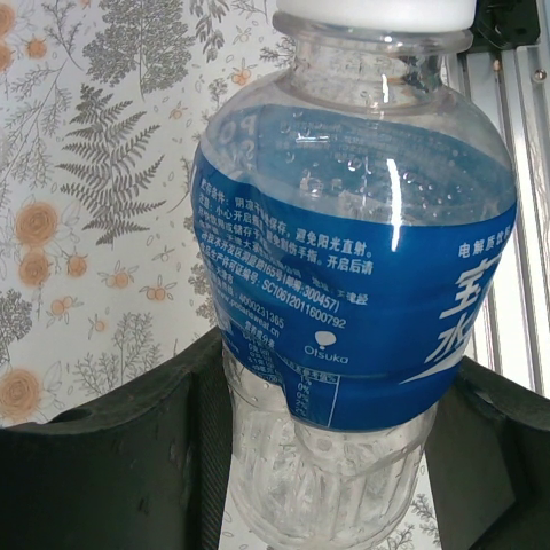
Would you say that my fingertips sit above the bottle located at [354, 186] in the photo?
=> No.
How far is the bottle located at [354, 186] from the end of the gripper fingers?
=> Approximately 89 mm.
